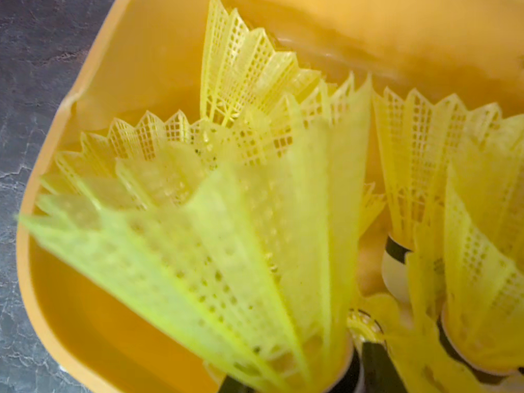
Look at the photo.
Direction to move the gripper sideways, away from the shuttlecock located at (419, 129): left.
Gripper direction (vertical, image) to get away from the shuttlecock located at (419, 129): down.
